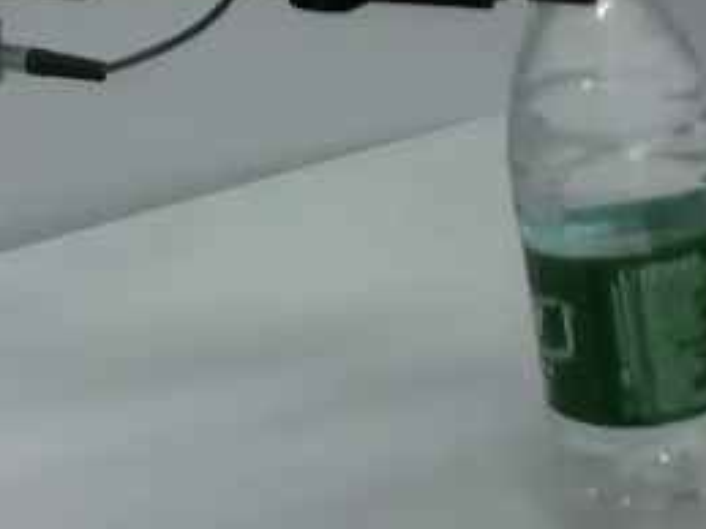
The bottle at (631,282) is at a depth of 48.0 cm.
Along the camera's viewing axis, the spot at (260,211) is 88.3 cm out.
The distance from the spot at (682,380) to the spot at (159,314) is 33.3 cm.
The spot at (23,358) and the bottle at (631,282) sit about 35.0 cm from each other.
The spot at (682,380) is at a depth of 49.1 cm.
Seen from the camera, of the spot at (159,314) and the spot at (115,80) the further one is the spot at (115,80).
